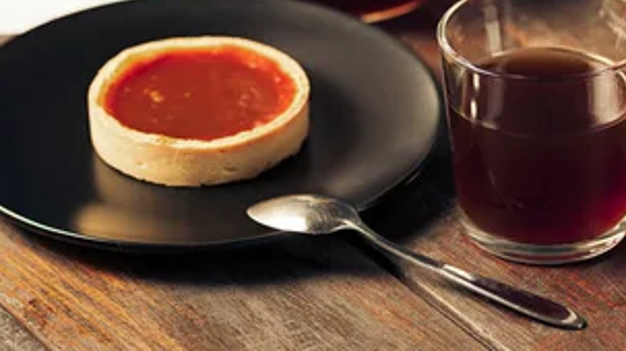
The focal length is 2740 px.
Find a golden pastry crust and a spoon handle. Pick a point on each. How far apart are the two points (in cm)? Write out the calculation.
Golden pastry crust: at (197, 151), depth ≈ 100.3 cm
Spoon handle: at (482, 285), depth ≈ 96.1 cm
Gap across the image ≈ 10.9 cm
Depth gap = 100.3 - 96.1 = 4.2 cm
Total distance = sqrt(gap across the image^2 + depth gap^2) = sqrt(10.9^2 + 4.2^2) = 11.7 cm
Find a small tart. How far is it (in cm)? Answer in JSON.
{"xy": [199, 110], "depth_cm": 103.0}
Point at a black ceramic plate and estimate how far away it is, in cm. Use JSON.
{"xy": [127, 213], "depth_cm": 100.1}
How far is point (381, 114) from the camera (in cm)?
105.5
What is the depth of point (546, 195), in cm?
96.6
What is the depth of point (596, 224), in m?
0.975
